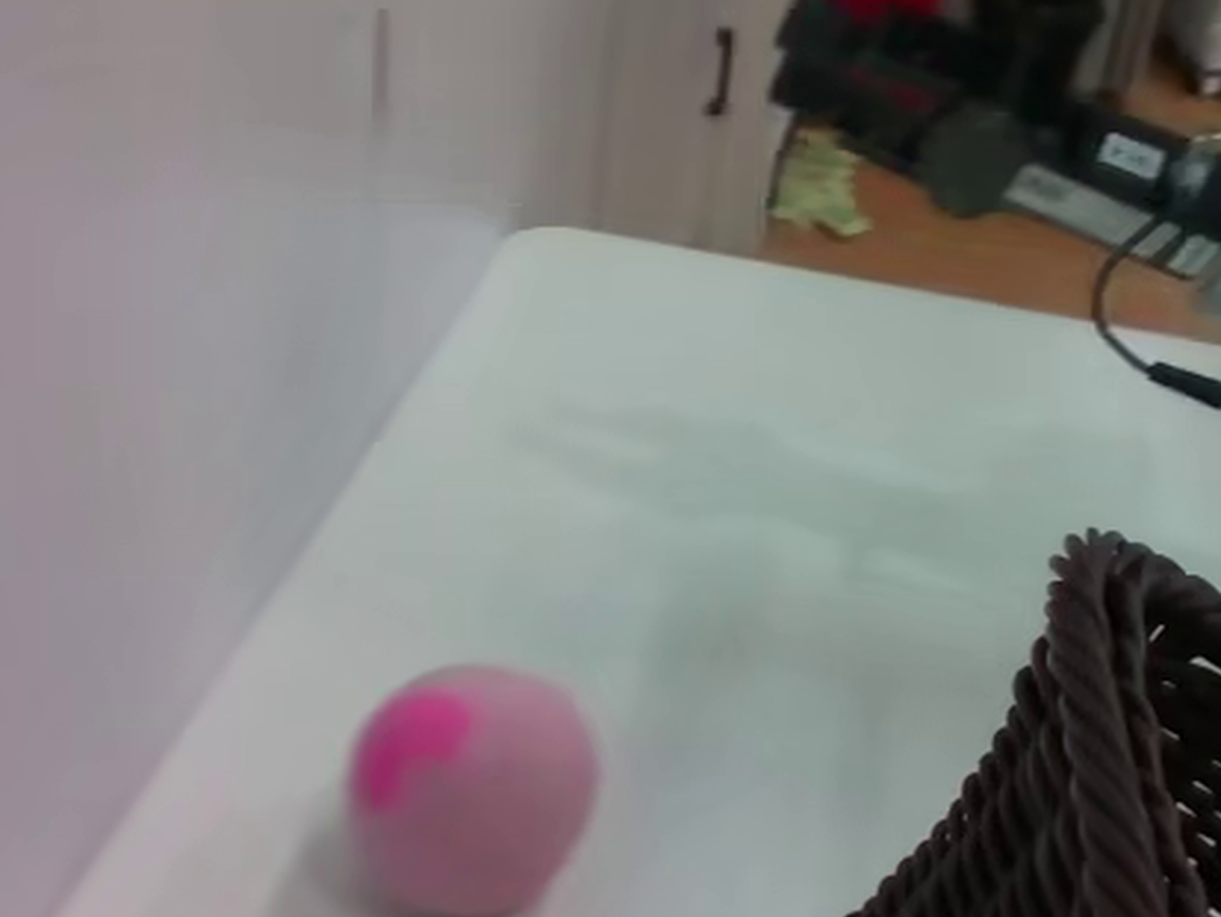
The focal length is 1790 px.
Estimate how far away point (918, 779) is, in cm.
55.2
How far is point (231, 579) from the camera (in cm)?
52.8
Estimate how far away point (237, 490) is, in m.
0.52
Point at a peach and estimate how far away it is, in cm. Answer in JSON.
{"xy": [470, 794], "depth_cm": 44.4}
